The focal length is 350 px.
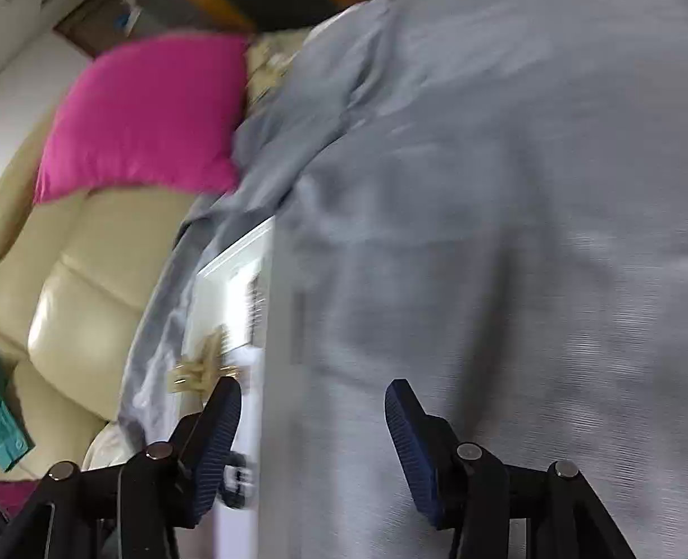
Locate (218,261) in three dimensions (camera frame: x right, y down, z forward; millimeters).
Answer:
(-145, -22, 382)

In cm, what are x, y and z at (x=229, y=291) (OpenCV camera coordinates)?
(-13.3, 1.4, 38.7)

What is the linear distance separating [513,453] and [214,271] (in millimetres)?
361

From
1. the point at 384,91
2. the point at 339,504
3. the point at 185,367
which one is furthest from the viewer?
the point at 384,91

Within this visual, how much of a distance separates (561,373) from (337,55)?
19.53 inches

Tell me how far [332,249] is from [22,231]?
67.4 cm

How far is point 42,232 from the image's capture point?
0.500 metres

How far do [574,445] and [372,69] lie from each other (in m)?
0.486

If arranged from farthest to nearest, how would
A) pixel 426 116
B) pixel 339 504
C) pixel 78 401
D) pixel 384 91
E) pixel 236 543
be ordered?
1. pixel 78 401
2. pixel 384 91
3. pixel 426 116
4. pixel 236 543
5. pixel 339 504

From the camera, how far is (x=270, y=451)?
221 millimetres

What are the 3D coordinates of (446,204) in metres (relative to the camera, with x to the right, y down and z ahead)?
(0.084, -0.061, 0.268)

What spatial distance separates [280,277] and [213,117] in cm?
33.5

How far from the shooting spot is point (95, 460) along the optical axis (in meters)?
0.473

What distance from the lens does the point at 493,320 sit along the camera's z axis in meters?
0.199

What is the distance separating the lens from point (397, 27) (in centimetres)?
39.8

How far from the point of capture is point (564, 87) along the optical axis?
25.5cm

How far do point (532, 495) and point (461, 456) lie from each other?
0.081 feet

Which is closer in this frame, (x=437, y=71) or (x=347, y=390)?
(x=347, y=390)

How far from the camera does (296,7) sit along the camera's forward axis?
2.209ft

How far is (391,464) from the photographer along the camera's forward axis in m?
0.191

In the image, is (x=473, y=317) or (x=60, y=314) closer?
(x=473, y=317)

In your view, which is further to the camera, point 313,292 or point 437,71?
point 437,71

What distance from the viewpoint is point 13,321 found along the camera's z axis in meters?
0.473
